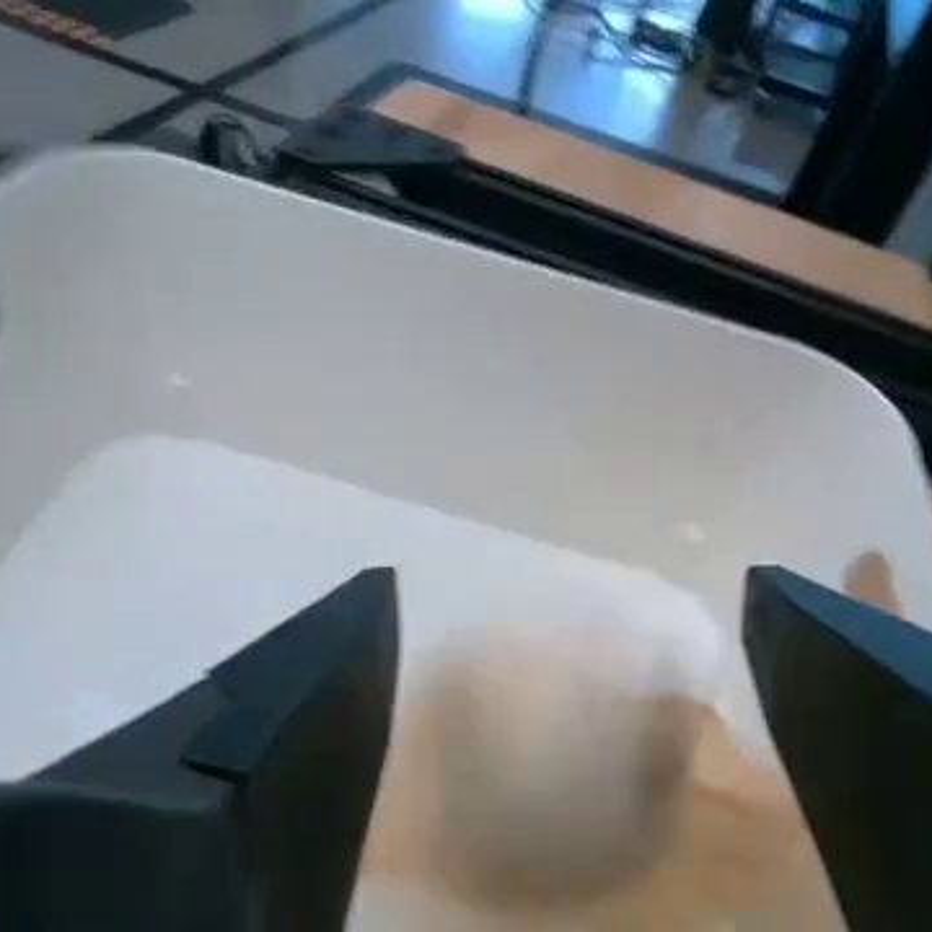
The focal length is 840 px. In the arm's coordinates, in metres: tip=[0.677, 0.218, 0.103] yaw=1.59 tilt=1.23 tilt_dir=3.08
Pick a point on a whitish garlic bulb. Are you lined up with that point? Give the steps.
Whitish garlic bulb: pixel (550, 739)
Where the gripper would land if it went straight down: (459, 889)
Error right in the image: about 0.020 m
Error up in the image: about 0.035 m
Image right, in the arm's axes = (cos(yaw), sin(yaw)) = (cos(1.59), sin(1.59)) = (-0.019, 1.000)
Image up, in the arm's axes = (-sin(yaw), cos(yaw)) = (-1.000, -0.019)
Move = error right * image right + error up * image up = 0.020 * (-0.019, 1.000) + 0.035 * (-1.000, -0.019) = (-0.035, 0.019) m
Target = tip + move = (0.677, 0.218) + (-0.035, 0.019) = (0.642, 0.237) m
Distance to move = sqrt((-0.035)^2 + 0.019^2) = 0.040 m
Lined up (within 0.02 m)? 0.040 >= 0.02, so no
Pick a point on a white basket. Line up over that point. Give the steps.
White basket: pixel (433, 247)
Where the gripper would land if it went straight down: (459, 889)
Error right in the image: about -0.023 m
Error up in the image: about 0.111 m
Image right, in the arm's axes = (cos(yaw), sin(yaw)) = (cos(1.59), sin(1.59)) = (-0.019, 1.000)
Image up, in the arm's axes = (-sin(yaw), cos(yaw)) = (-1.000, -0.019)
Move = error right * image right + error up * image up = -0.023 * (-0.019, 1.000) + 0.111 * (-1.000, -0.019) = (-0.111, -0.025) m
Target = tip + move = (0.677, 0.218) + (-0.111, -0.025) = (0.566, 0.193) m
Distance to move = sqrt((-0.111)^2 + (-0.025)^2) = 0.114 m
Lined up before moving (within 0.02 m)? 0.114 >= 0.02, so no
